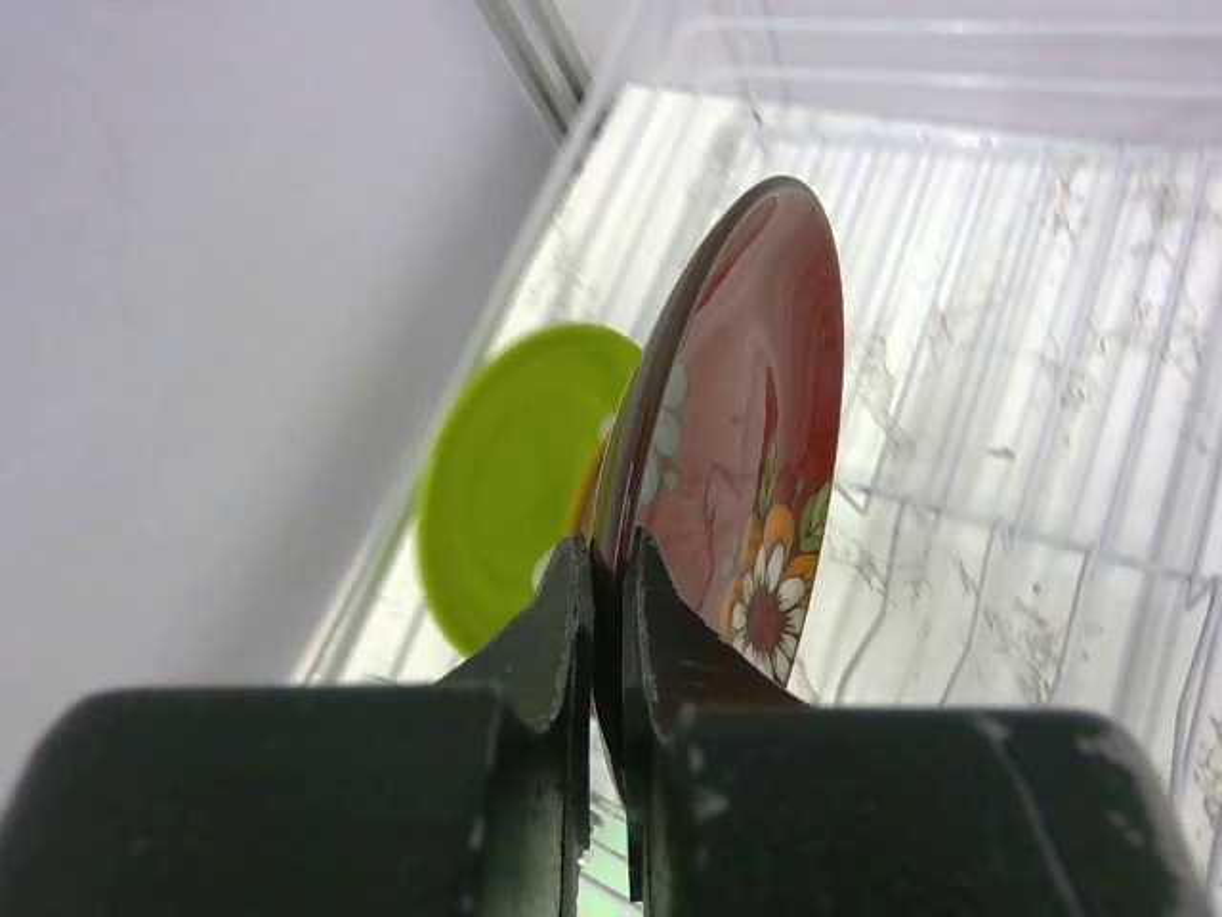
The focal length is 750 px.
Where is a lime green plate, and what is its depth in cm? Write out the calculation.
Location: (516, 447)
Edges: (442, 629), (568, 325)
Size in pixels = sqrt((568 - 442)^2 + (629 - 325)^2) = 329 px
Actual size ≈ 12.4 cm
Distance from the camera = focal length * actual size / size in pixels = 750 * 12.4 / 329 = 28.3 cm
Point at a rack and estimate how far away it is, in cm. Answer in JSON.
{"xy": [1024, 543], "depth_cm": 32.1}
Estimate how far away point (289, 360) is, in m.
0.404
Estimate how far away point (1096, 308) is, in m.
0.343
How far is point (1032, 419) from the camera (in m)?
0.336
